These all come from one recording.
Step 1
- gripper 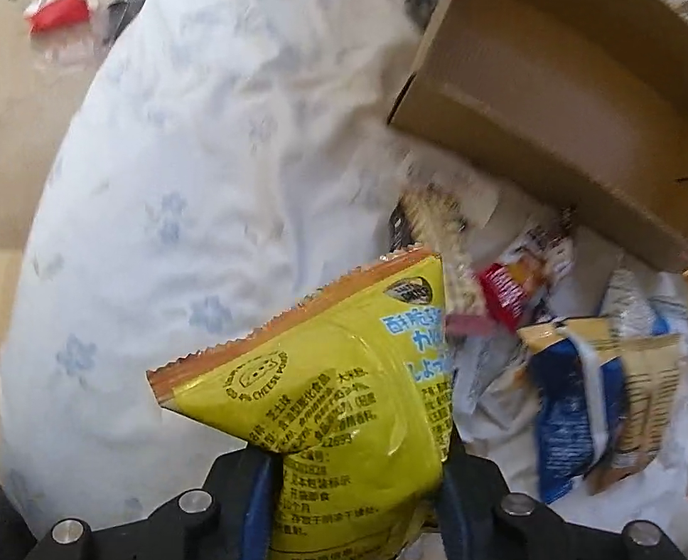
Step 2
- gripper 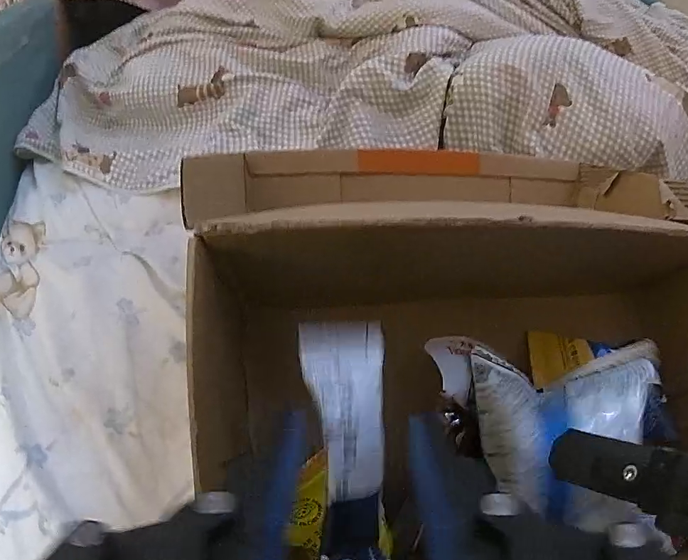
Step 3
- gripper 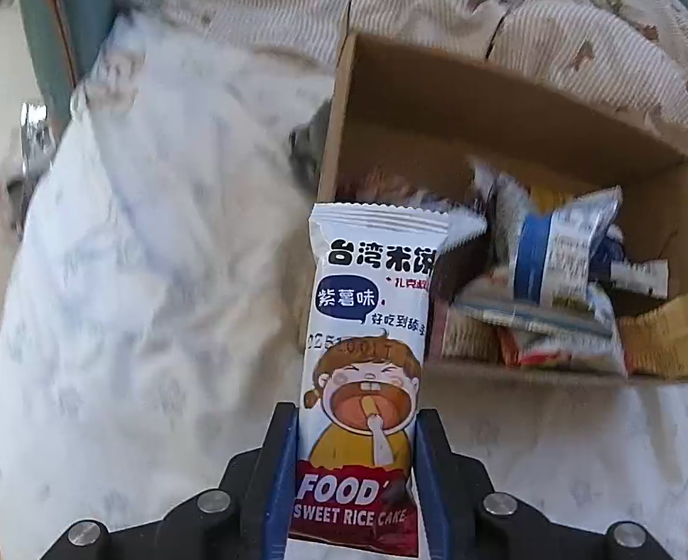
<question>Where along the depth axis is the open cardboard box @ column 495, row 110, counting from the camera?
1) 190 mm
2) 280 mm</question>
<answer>2</answer>
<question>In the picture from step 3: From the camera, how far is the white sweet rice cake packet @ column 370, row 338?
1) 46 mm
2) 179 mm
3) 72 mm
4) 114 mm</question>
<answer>4</answer>
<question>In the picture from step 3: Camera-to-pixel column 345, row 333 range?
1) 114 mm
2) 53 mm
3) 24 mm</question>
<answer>1</answer>
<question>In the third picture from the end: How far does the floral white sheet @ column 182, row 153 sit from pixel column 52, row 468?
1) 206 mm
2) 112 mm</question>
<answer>1</answer>
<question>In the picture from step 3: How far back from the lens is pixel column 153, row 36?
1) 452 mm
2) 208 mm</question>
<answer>1</answer>
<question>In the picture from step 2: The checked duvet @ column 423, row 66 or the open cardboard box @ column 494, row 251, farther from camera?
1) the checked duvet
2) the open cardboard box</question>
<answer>1</answer>
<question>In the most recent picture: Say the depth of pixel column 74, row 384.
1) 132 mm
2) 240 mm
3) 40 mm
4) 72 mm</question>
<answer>2</answer>
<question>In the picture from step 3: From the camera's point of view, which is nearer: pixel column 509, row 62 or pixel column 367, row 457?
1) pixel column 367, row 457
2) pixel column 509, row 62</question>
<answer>1</answer>
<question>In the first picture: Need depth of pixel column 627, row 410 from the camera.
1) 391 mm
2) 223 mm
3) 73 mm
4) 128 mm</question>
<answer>2</answer>
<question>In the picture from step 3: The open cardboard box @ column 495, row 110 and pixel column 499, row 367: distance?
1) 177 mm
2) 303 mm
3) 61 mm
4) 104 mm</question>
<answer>1</answer>
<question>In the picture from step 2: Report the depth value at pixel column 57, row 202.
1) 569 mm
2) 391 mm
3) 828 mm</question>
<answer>2</answer>
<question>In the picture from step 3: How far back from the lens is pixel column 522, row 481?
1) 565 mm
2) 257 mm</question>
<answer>2</answer>
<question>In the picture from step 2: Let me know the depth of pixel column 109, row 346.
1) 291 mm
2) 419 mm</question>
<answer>1</answer>
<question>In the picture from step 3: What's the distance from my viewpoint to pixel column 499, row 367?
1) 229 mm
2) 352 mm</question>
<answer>1</answer>
